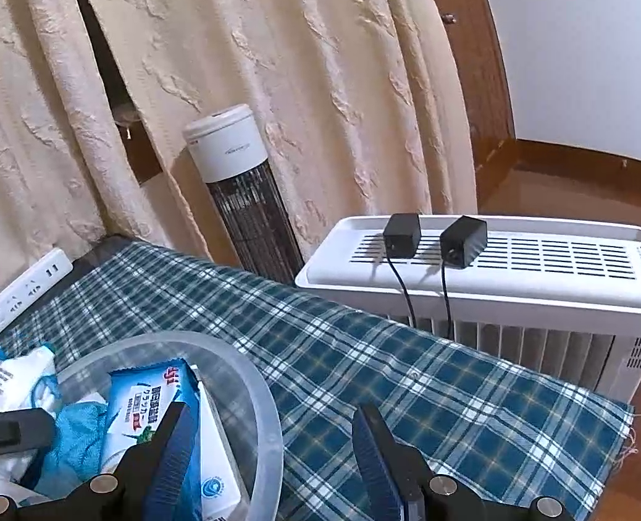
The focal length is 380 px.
**Question:** depth of the plaid cloth seen at (394, 387)
Answer in cm. Answer in JSON.
**Answer:** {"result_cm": 19}

**Question:** How far apart, point to point, are the surface at (68, 242) and the plaid cloth seen at (394, 387), in cm? Answer in JSON.
**Answer:** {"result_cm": 59}

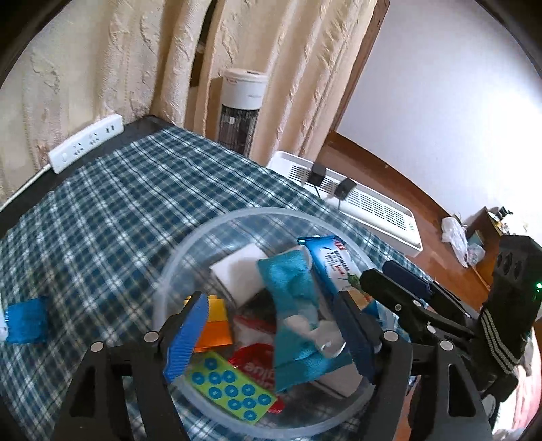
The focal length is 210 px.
**Question:** depth of the surface at (199, 263)
Answer in cm. Answer in JSON.
**Answer:** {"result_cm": 19}

**Question:** How far apart, point to point, are the bowl seen at (176, 258) and the table seen at (102, 210), in cm? Answer in JSON.
**Answer:** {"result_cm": 16}

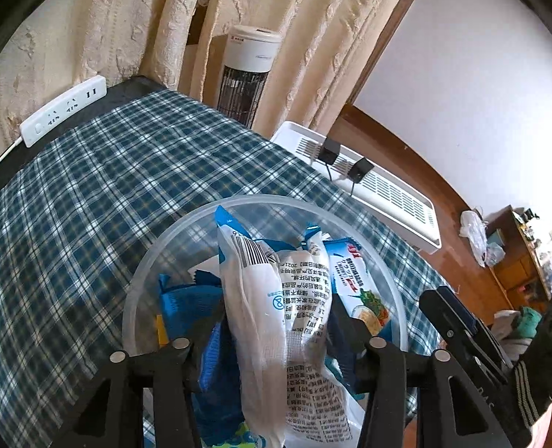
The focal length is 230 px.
**Question:** depth of the surface at (297, 214)
Answer in cm. Answer in JSON.
**Answer:** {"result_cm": 21}

**Question:** How far apart, point to point, are the surface at (292, 192) and the surface at (185, 307), in cm? Answer in JSON.
**Answer:** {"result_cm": 18}

